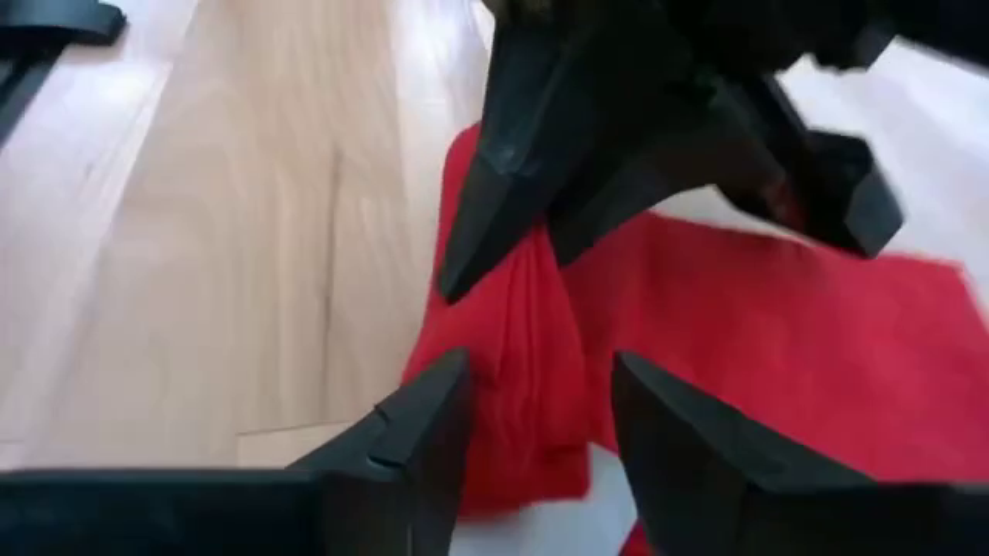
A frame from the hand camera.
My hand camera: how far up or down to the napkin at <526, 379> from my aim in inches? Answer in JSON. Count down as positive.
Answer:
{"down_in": 0.2}
